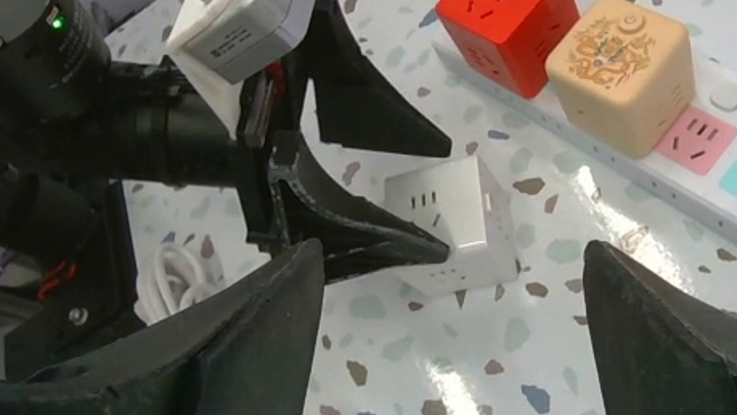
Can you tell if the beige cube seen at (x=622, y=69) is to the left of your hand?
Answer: No.
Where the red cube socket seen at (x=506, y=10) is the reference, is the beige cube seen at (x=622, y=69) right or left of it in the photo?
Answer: right
